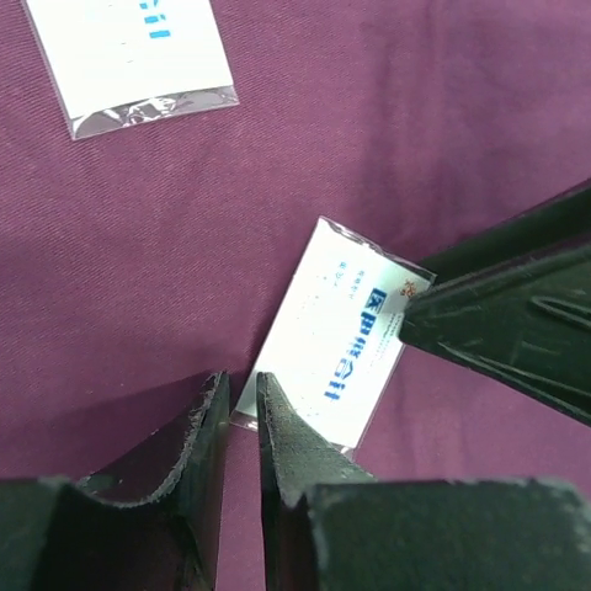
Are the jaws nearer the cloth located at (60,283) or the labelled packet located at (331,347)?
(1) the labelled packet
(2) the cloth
(1) the labelled packet
